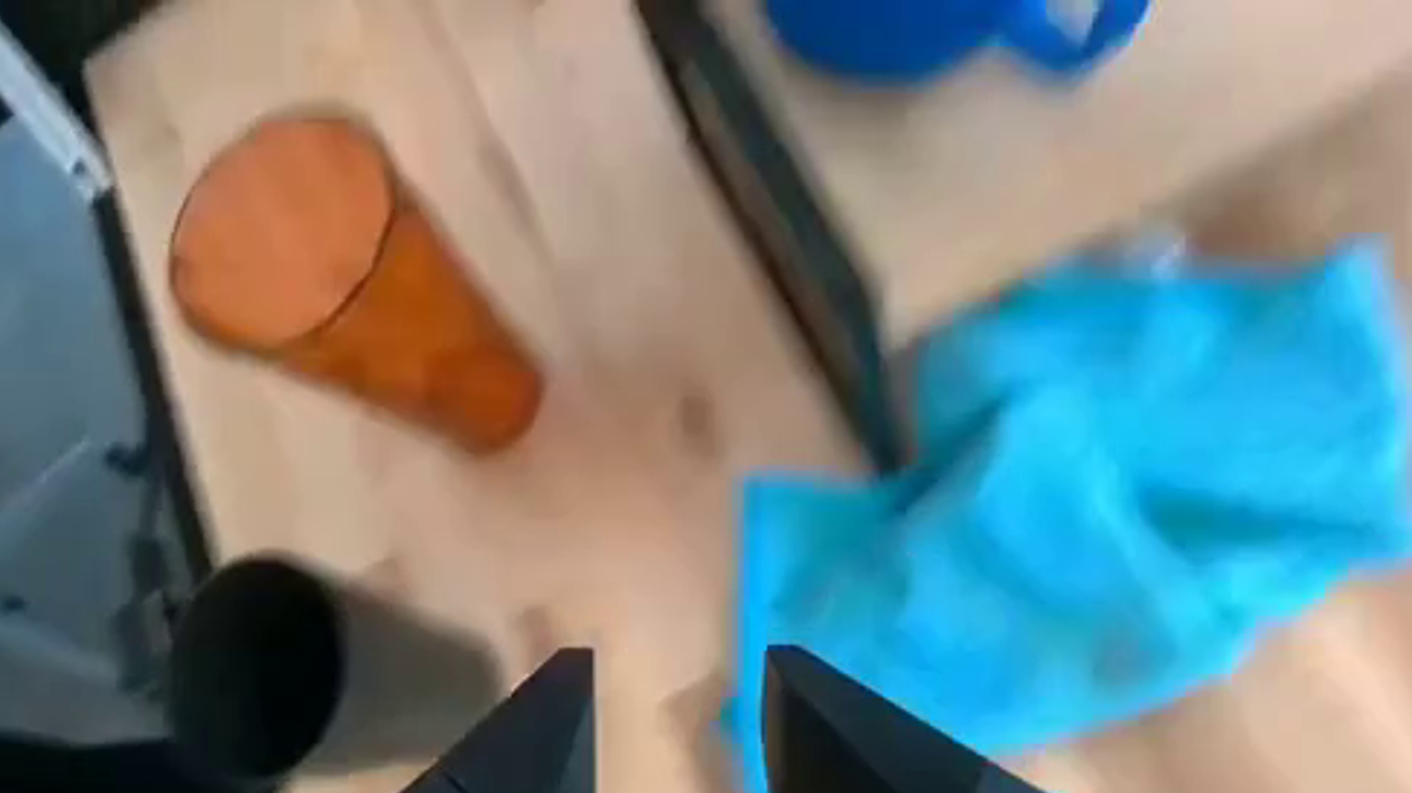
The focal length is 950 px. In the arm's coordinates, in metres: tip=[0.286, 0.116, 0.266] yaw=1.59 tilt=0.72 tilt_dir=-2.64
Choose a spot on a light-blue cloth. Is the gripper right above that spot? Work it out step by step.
Light-blue cloth: at (1105, 524)
Spot straight below the gripper: (903, 753)
Offset right in the image: about 0.074 m
Offset up in the image: about 0.074 m
Image right, in the arm's axes = (cos(yaw), sin(yaw)) = (cos(1.59), sin(1.59)) = (-0.019, 1.000)
Image up, in the arm's axes = (-sin(yaw), cos(yaw)) = (-1.000, -0.019)
Move = offset right * image right + offset up * image up = 0.074 * (-0.019, 1.000) + 0.074 * (-1.000, -0.019) = (-0.075, 0.073) m
New position = tip + move = (0.286, 0.116) + (-0.075, 0.073) = (0.211, 0.189) m
Distance to move = sqrt((-0.075)^2 + 0.073^2) = 0.105 m
Lined up (within 0.02 m)? 0.105 >= 0.02, so no
